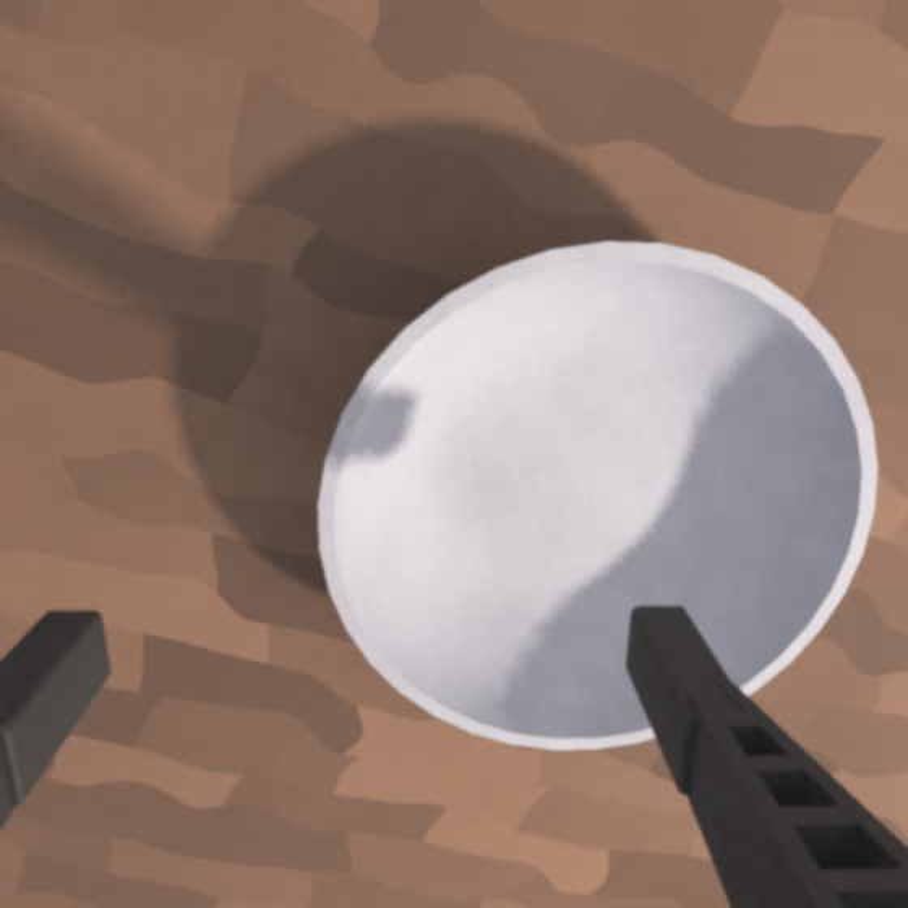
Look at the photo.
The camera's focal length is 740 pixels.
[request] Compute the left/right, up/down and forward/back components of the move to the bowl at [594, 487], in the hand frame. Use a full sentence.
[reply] Relative to the jaws and in their own frame, the bowl is 4.7 cm to the right, 1.0 cm up and 4.6 cm forward.
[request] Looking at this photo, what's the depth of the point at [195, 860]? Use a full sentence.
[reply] The estimated depth of the point at [195, 860] from the camera is 20.7 cm.
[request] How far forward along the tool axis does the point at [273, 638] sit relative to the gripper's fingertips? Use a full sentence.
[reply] The forward offset of the point at [273, 638] from the gripper's fingertips along the gripper's axis is 5.0 cm.
